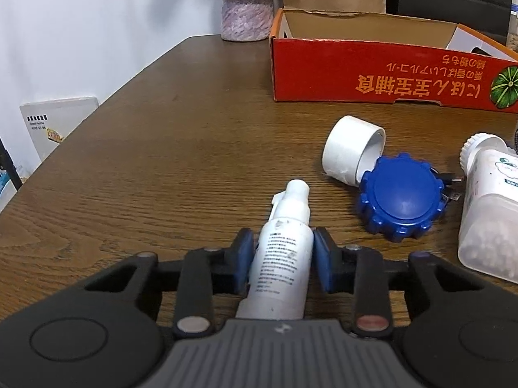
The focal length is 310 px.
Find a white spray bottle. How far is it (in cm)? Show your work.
Pixel: (284, 255)
Edges: (257, 245), (311, 261)
Apparent span = √((311 − 257)² + (261 − 245)²) = 56 px
Real span ≈ 2.5 cm
Depth = focal length × real span / apparent span = 310 × 2.5 / 56 = 13.8 cm
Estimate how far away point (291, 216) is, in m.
0.151
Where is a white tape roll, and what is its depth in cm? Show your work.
Pixel: (350, 149)
Edges: (338, 180), (366, 121)
Apparent span = √((366 − 338)² + (180 − 121)²) = 65 px
Real span ≈ 4.3 cm
Depth = focal length × real span / apparent span = 310 × 4.3 / 65 = 20.5 cm
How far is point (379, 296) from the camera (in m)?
0.070
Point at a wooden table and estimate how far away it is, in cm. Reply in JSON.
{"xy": [163, 182], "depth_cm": 22.1}
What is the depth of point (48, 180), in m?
0.223
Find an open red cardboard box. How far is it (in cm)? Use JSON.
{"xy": [389, 79], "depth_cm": 30.3}
